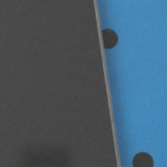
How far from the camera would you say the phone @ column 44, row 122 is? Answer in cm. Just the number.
22.5

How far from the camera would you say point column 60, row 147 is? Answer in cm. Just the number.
22.4

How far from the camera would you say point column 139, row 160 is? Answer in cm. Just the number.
23.4

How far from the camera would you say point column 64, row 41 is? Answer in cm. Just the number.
23.4

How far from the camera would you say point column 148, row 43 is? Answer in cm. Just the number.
24.6

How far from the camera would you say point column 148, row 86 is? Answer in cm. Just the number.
24.2

